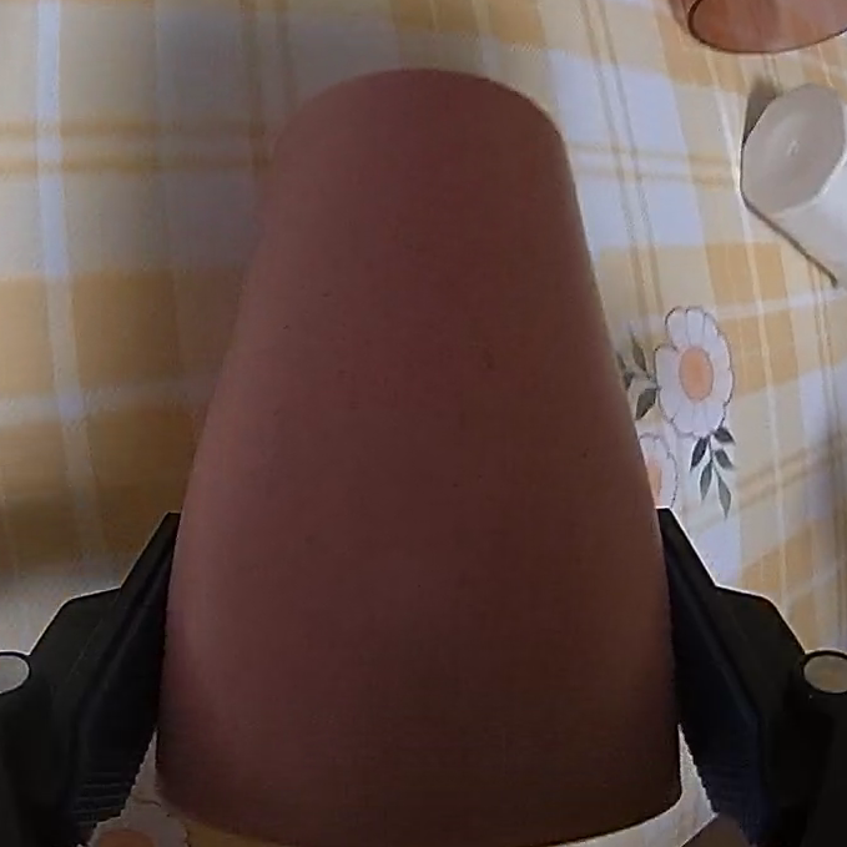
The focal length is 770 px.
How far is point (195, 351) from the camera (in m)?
0.136
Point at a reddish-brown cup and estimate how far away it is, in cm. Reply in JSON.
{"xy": [417, 649], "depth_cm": 7.2}
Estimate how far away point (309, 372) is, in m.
0.088
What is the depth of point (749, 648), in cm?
7.8
